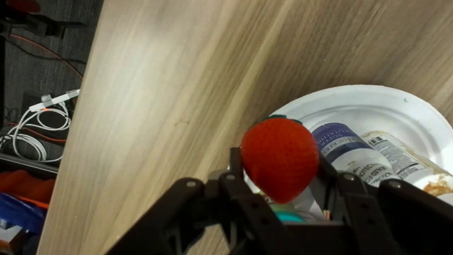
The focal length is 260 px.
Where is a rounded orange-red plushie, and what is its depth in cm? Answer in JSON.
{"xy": [279, 149], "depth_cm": 14.0}
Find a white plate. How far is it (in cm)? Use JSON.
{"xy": [373, 107], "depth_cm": 21.4}
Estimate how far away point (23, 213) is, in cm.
109.0
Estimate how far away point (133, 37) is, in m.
0.204
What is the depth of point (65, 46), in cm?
121.2
